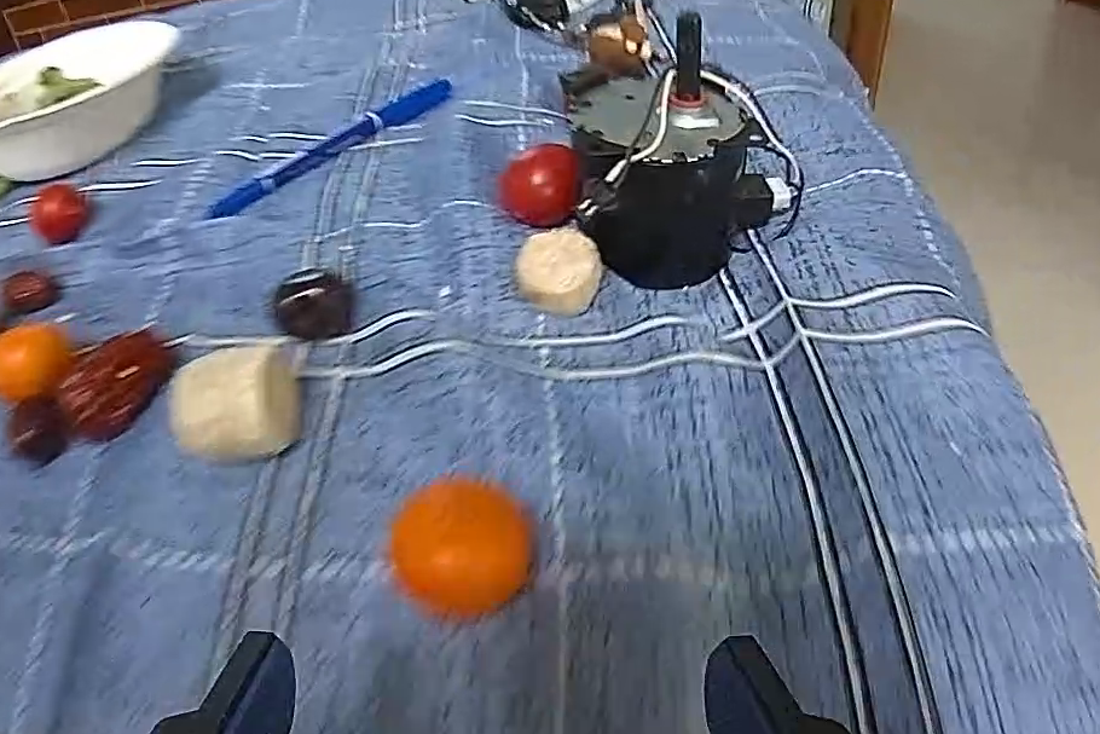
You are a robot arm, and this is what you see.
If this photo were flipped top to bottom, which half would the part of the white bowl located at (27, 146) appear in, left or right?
left
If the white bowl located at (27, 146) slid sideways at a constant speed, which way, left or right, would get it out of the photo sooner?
left
